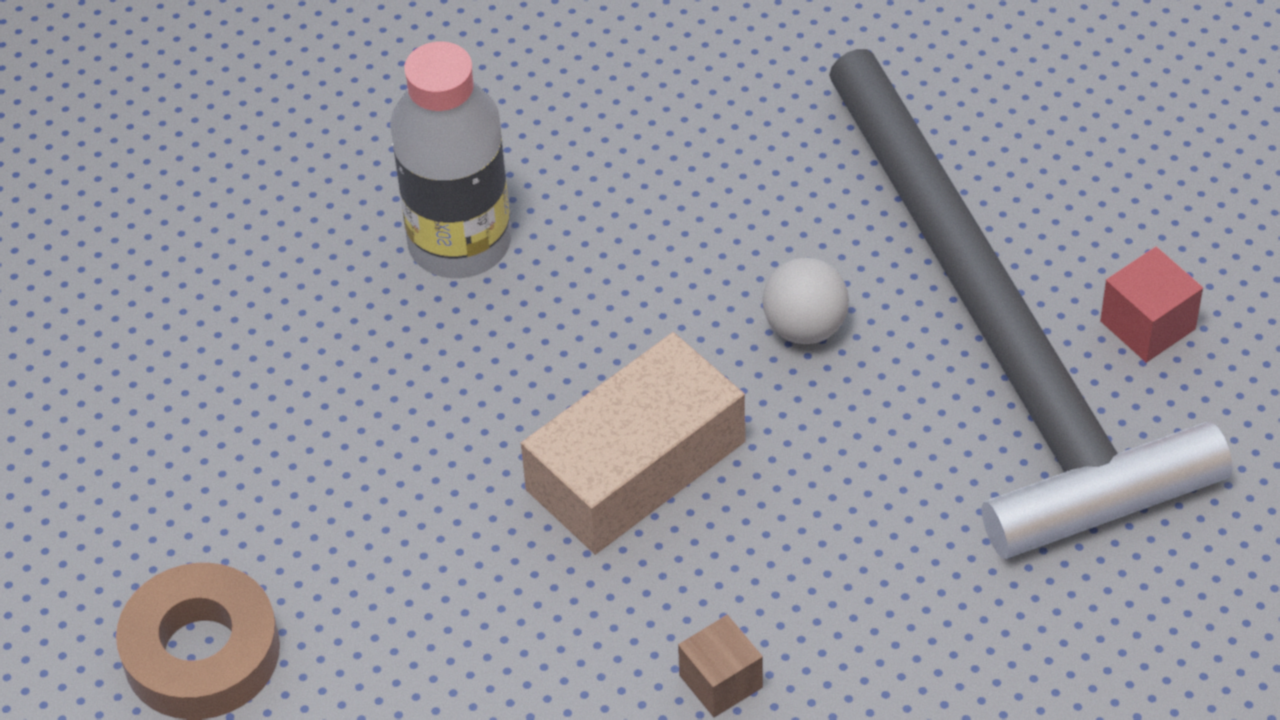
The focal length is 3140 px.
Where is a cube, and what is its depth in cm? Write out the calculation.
Position in the image: (720, 666)
Endpoints: (699, 631), (742, 700)
Span in pixels = √((742 - 699)² + (700 - 631)²) = 81 px
Actual span ≈ 3.6 cm
Depth = focal length · actual span / span in pixels = 3140 · 3.6 / 81 = 139.6 cm
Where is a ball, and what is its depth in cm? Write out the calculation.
Position in the image: (805, 300)
Endpoints: (763, 301), (848, 301)
Span in pixels = 848 - 763 = 85 px
Actual span ≈ 3.9 cm
Depth = focal length · actual span / span in pixels = 3140 · 3.9 / 85 = 144.1 cm
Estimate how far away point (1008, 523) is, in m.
1.37
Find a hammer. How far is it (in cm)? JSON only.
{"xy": [1022, 348], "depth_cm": 142.4}
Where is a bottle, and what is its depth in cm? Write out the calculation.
Position in the image: (450, 165)
Endpoints: (396, 167), (502, 153)
Span in pixels = √((502 - 396)² + (167 - 153)²) = 107 px
Actual span ≈ 4.9 cm
Depth = focal length · actual span / span in pixels = 3140 · 4.9 / 107 = 143.8 cm
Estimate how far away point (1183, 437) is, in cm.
139.1
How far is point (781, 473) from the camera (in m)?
1.42
